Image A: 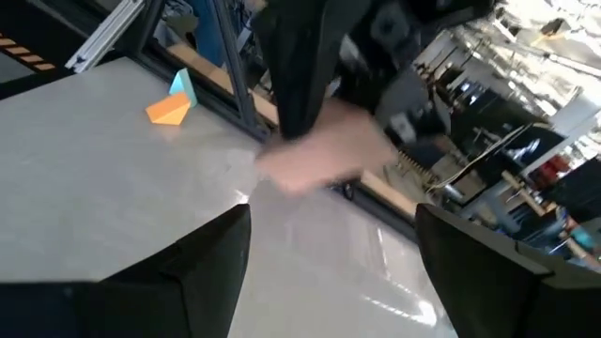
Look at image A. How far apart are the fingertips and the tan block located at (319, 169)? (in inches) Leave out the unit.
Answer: 1.0
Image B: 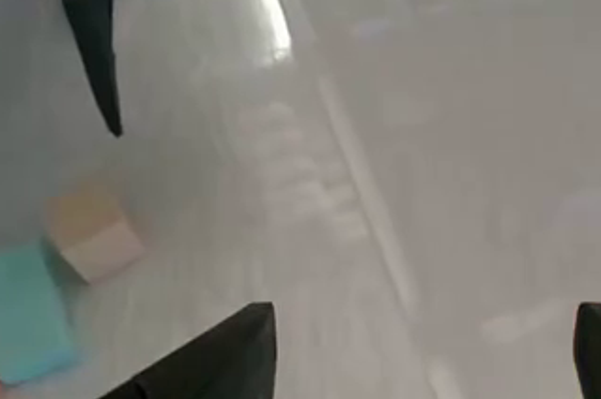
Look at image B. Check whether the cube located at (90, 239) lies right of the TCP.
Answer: no
